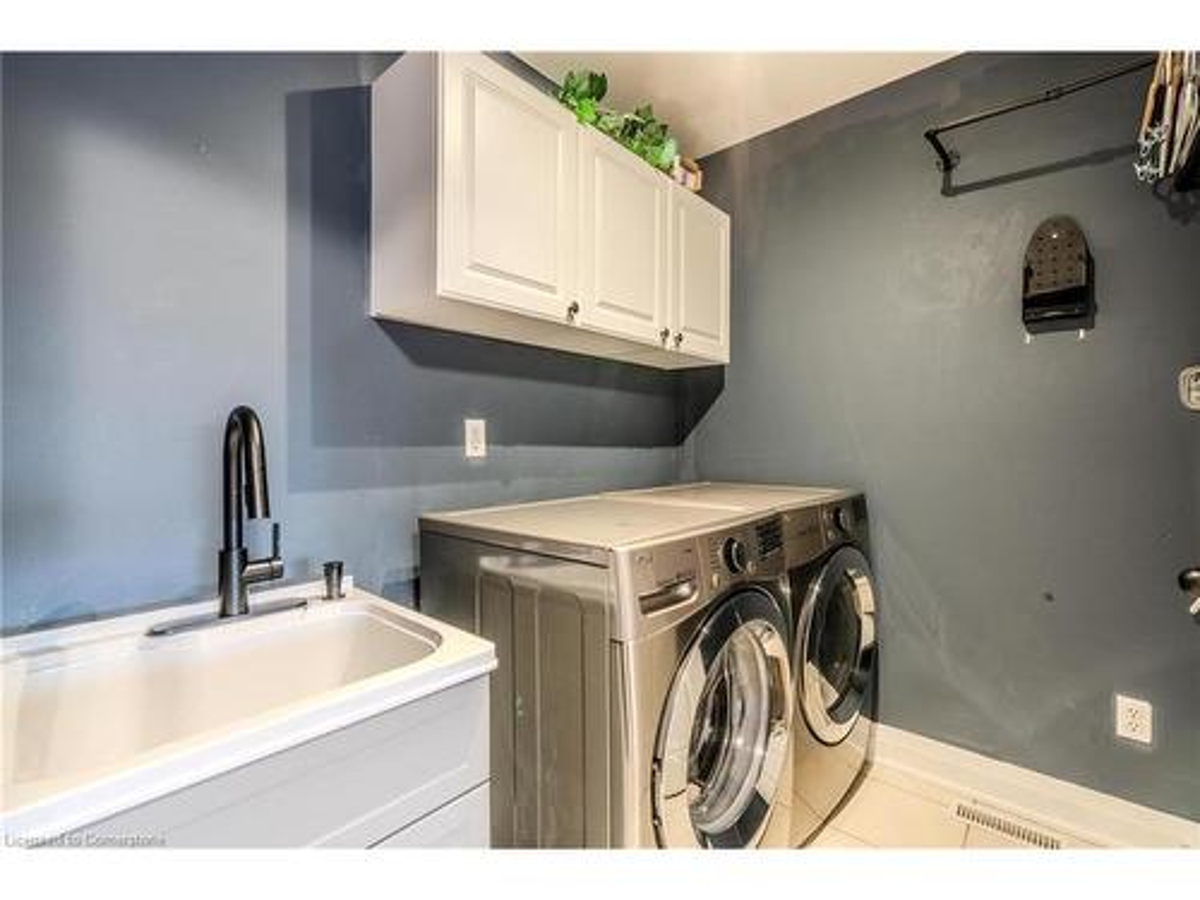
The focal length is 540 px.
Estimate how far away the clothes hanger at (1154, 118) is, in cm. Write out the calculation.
Edges: (1163, 53), (1150, 183)
Physical size: about 34.0 cm
Size in the image = sqrt((1163 - 1150)^2 + (183 - 53)^2) = 131 px
Distance from the camera = focal length * physical size / size in the image = 540 * 34.0 / 131 = 140.2 cm
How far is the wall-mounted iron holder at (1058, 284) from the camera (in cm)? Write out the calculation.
Edges: (1054, 215), (1059, 331)
Physical size: about 34.8 cm
Size in the image = sqrt((1059 - 1054)^2 + (331 - 215)^2) = 116 px
Distance from the camera = focal length * physical size / size in the image = 540 * 34.8 / 116 = 162.0 cm
